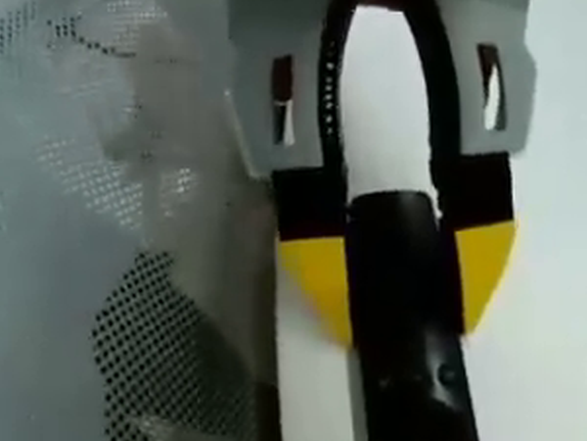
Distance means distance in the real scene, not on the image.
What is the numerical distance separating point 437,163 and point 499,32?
4.7 cm

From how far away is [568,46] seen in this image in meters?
0.26

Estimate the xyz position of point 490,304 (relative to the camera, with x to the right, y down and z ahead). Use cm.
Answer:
(7.9, 3.4, 15.2)

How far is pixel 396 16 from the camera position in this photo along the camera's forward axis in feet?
1.01

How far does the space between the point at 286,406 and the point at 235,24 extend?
131 millimetres

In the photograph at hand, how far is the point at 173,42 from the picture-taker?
0.22m

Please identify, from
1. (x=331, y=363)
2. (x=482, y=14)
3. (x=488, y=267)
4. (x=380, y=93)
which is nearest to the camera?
(x=482, y=14)

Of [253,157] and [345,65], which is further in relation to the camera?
[345,65]

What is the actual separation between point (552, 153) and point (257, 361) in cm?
19.0

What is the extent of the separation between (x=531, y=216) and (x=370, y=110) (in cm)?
11.2

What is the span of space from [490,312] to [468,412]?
0.159 ft

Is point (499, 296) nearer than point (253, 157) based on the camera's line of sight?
No

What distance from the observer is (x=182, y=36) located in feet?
0.74

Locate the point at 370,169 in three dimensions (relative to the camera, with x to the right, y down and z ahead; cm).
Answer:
(3.9, -2.6, 20.7)

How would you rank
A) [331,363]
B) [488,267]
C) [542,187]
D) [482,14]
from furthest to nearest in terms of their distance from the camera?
1. [542,187]
2. [331,363]
3. [488,267]
4. [482,14]

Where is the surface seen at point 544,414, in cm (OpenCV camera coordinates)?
(9.0, 7.3, 12.0)

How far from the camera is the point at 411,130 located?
22.0cm

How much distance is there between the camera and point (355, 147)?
0.719 feet

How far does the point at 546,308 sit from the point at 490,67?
10.3cm

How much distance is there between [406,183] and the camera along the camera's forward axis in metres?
0.20

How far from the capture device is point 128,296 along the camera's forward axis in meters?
0.18

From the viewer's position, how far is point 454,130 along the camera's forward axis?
0.12m

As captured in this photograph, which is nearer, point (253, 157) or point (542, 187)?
point (253, 157)
